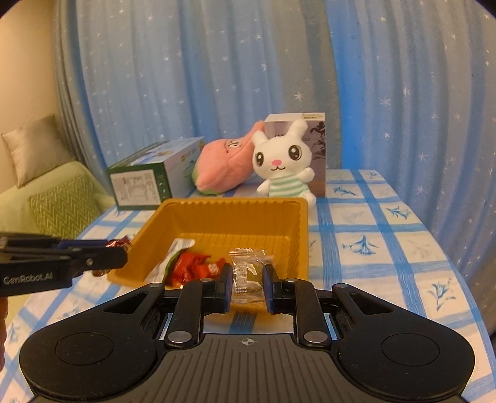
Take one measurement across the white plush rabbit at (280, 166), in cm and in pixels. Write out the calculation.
Real size: about 11.7 cm
Endpoints: (254, 170), (310, 162)
Size in pixels = sqrt((310 - 254)^2 + (170 - 162)^2) = 57 px
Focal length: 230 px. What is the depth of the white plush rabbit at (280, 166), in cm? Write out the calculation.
Distance = focal length * real size / size in pixels = 230 * 11.7 / 57 = 47.2 cm
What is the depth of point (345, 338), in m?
0.054
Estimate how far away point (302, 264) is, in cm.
26.9
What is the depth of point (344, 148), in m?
0.669
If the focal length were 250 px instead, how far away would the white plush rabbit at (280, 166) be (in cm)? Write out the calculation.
Distance = focal length * real size / size in pixels = 250 * 11.7 / 57 = 51.3 cm
